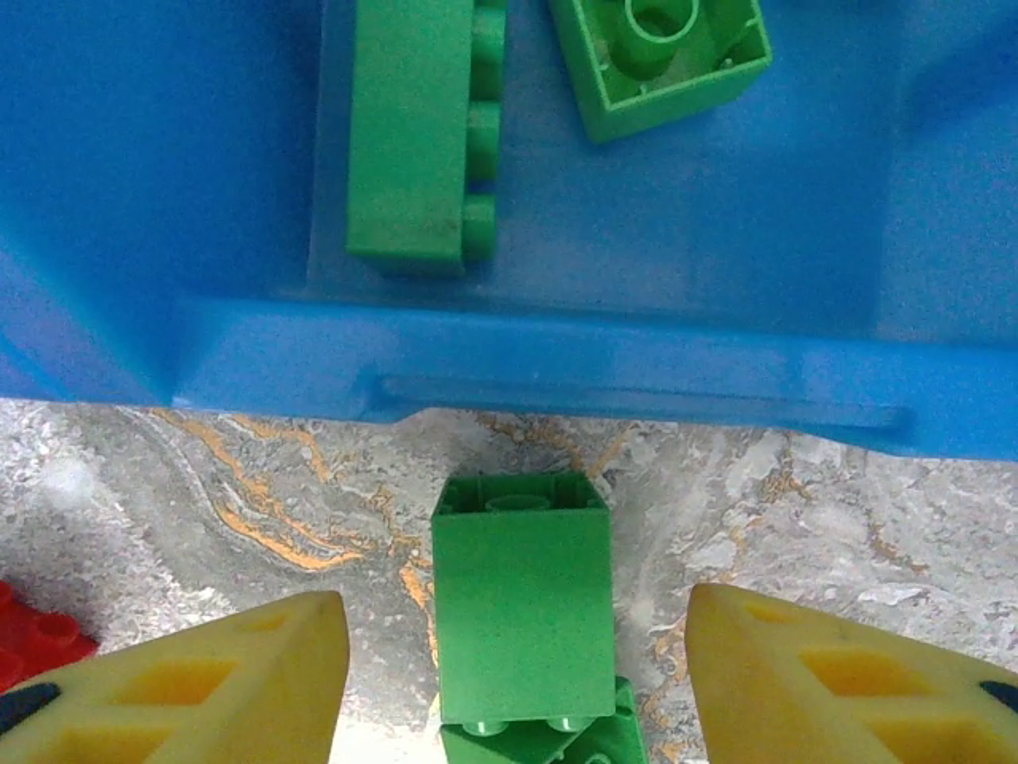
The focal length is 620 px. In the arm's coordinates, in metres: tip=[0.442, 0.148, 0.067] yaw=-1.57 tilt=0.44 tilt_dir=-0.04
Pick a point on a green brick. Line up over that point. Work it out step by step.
Green brick: pixel (425, 120)
Spot straight below the gripper: (515, 583)
Gap right in the picture ~ -0.013 m
Gap up in the picture ~ 0.079 m
Picture right, in the arm's axes = (cos(yaw), sin(yaw)) = (cos(-1.57), sin(-1.57)) = (0.001, -1.000)
Picture up, in the arm's axes = (-sin(yaw), cos(yaw)) = (1.000, 0.001)
Move = gap right * picture right + gap up * picture up = -0.013 * (0.001, -1.000) + 0.079 * (1.000, 0.001) = (0.079, 0.013) m
New position = tip + move = (0.442, 0.148) + (0.079, 0.013) = (0.521, 0.161) m
Distance to move = sqrt(0.079**2 + 0.013**2) = 0.080 m
Lined up to begin with (within 0.02 m)? 0.080 >= 0.02, so no
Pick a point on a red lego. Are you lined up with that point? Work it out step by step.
Red lego: pixel (40, 643)
Spot straight below the gripper: (515, 583)
Gap right in the picture ~ -0.099 m
Gap up in the picture ~ -0.017 m
Picture right, in the arm's axes = (cos(yaw), sin(yaw)) = (cos(-1.57), sin(-1.57)) = (0.001, -1.000)
Picture up, in the arm's axes = (-sin(yaw), cos(yaw)) = (1.000, 0.001)
Move = gap right * picture right + gap up * picture up = -0.099 * (0.001, -1.000) + (-0.017) * (1.000, 0.001) = (-0.017, 0.099) m
New position = tip + move = (0.442, 0.148) + (-0.017, 0.099) = (0.425, 0.247) m
Distance to move = sqrt((-0.017)**2 + 0.099**2) = 0.100 m
Lined up (within 0.02 m)? 0.100 >= 0.02, so no
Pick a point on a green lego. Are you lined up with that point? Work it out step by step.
Green lego: pixel (525, 621)
Spot straight below the gripper: (515, 583)
Gap right in the picture ~ 0.002 m
Gap up in the picture ~ -0.007 m
Picture right, in the arm's axes = (cos(yaw), sin(yaw)) = (cos(-1.57), sin(-1.57)) = (0.001, -1.000)
Picture up, in the arm's axes = (-sin(yaw), cos(yaw)) = (1.000, 0.001)
Move = gap right * picture right + gap up * picture up = 0.002 * (0.001, -1.000) + (-0.007) * (1.000, 0.001) = (-0.007, -0.002) m
New position = tip + move = (0.442, 0.148) + (-0.007, -0.002) = (0.435, 0.146) m
Distance to move = sqrt((-0.007)**2 + (-0.002)**2) = 0.007 m
Lined up (within 0.02 m)? 0.007 < 0.02, so yes
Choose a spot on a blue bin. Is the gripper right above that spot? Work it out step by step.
Blue bin: pixel (792, 255)
Spot straight below the gripper: (515, 583)
Gap right in the picture ~ 0.063 m
Gap up in the picture ~ 0.062 m
Picture right, in the arm's axes = (cos(yaw), sin(yaw)) = (cos(-1.57), sin(-1.57)) = (0.001, -1.000)
Picture up, in the arm's axes = (-sin(yaw), cos(yaw)) = (1.000, 0.001)
Move = gap right * picture right + gap up * picture up = 0.063 * (0.001, -1.000) + 0.062 * (1.000, 0.001) = (0.062, -0.063) m
New position = tip + move = (0.442, 0.148) + (0.062, -0.063) = (0.504, 0.085) m
Distance to move = sqrt(0.062**2 + (-0.063)**2) = 0.088 m
Lined up (within 0.02 m)? 0.088 >= 0.02, so no
